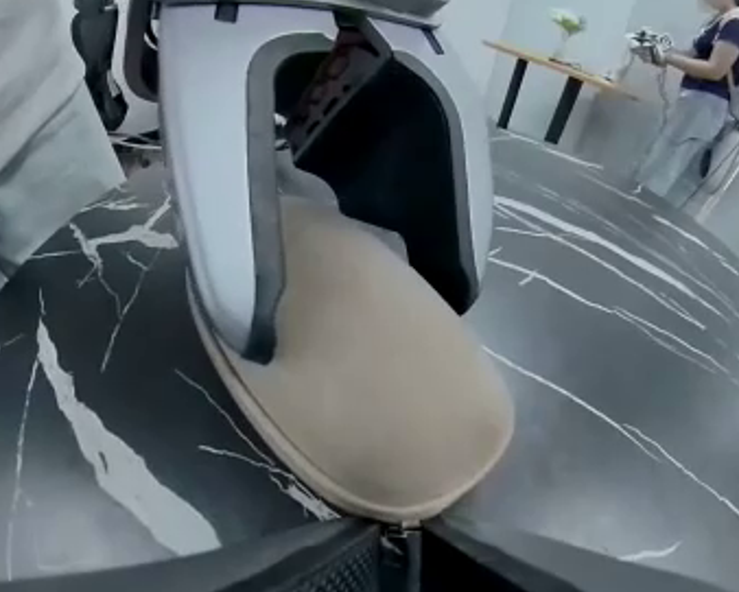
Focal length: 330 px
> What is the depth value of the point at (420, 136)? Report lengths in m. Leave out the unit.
0.122
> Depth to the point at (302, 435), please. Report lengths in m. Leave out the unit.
0.103
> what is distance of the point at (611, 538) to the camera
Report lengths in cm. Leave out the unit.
9.2
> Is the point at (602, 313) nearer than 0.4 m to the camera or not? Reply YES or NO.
YES
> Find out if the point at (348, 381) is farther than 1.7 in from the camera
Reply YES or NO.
YES
